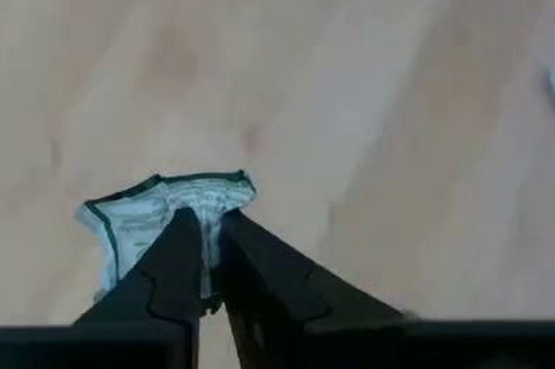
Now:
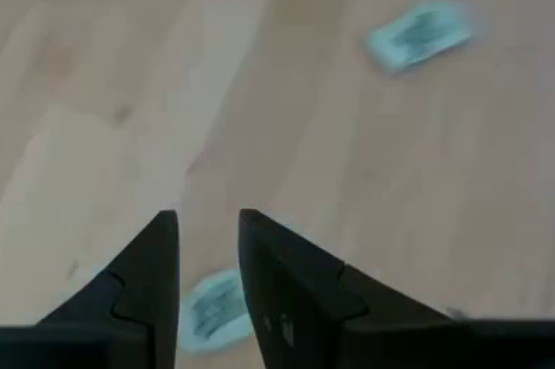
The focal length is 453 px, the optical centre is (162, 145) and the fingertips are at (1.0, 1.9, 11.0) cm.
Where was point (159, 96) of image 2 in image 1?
[296, 117]
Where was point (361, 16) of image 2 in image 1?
[547, 47]
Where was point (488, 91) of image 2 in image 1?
out of view
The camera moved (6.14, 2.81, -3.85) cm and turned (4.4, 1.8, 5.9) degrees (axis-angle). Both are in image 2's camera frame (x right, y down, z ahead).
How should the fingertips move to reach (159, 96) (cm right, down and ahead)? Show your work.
Match in image 1: (296, 117)
Lens distortion: small
Corrected for the turn = (296, 117) rotated by (-4.4, -1.8, -5.9) degrees = (279, 139)
Shift in x = 279 - 159 = 120 px
Pixels from centre = 279 - 162 = 117 px
Depth = (focal length · move right - pixels from centre · move ahead) / shift = (453 · 6.14 - 117 · (-3.85)) / 120 = (2781.42 - (-450.45)) / 120 = 3231.87 / 120 = 26.9 cm
Right of the camera = (x - centre x) · depth / focal length = (159 - 162) · 26.9 / 453 = -0.2 cm
Down from the camera = (y - centre y) · depth / focal length = (96 - 145) · 26.9 / 453 = -2.9 cm
Offset = (right, down, depth) - fingertips = (-0.2, -2.9, 26.9) - (1.0, 1.9, 11.0) = (-1.2, -4.8, 15.9) cm
Between the fingers? no
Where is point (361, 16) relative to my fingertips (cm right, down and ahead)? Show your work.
Match in image 1: (547, 47)
Lens distortion: small
Corrected for the turn = (547, 47) rotated by (-4.4, -1.8, -5.9) degrees = (507, 48)
Shift in x = 507 - 361 = 146 px
Pixels from centre = 507 - 162 = 345 px
Depth = (focal length · move right - pixels from centre · move ahead) / shift = (453 · 6.14 - 345 · (-3.85)) / 146 = (2781.42 - (-1328.25)) / 146 = 4109.67 / 146 = 28.1 cm
Right of the camera = (x - centre x) · depth / focal length = (361 - 162) · 28.1 / 453 = 12.3 cm
Down from the camera = (y - centre y) · depth / focal length = (16 - 145) · 28.1 / 453 = -8.0 cm
Offset = (right, down, depth) - fingertips = (12.3, -8.0, 28.1) - (1.0, 1.9, 11.0) = (11.3, -9.9, 17.1) cm
Between the fingers? no
